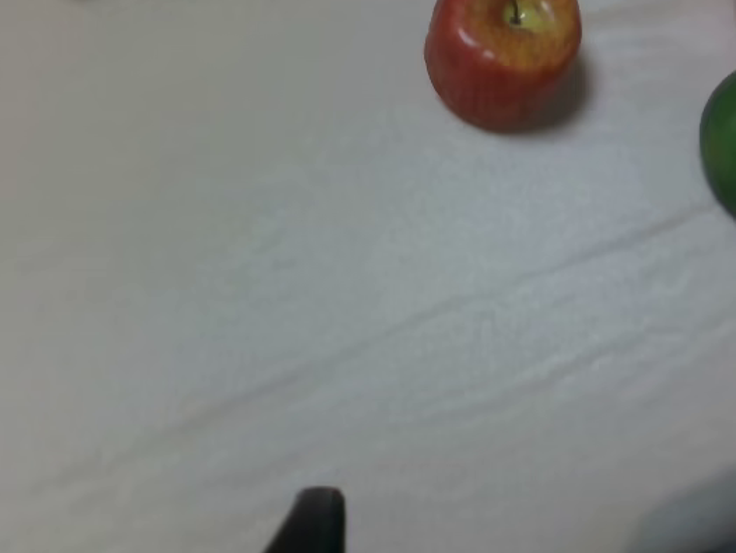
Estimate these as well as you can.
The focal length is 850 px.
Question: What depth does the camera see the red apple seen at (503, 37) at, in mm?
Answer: I'd say 382 millimetres.

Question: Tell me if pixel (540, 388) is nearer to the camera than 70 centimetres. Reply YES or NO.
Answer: YES

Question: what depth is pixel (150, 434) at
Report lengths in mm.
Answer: About 387 millimetres.

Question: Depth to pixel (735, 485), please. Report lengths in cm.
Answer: Its depth is about 39.6 centimetres.

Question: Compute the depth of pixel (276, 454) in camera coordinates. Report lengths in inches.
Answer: About 15.3 inches from the camera.

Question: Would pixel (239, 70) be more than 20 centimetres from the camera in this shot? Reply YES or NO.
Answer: YES

